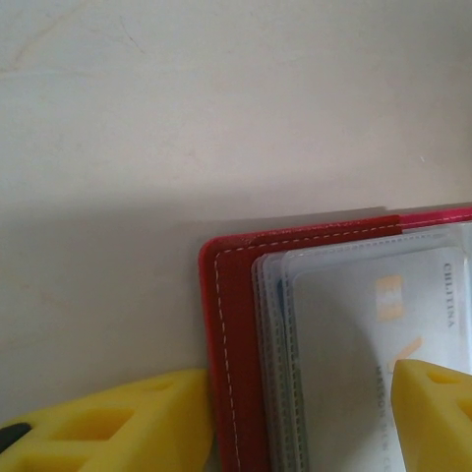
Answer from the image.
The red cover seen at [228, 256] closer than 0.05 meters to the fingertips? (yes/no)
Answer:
yes
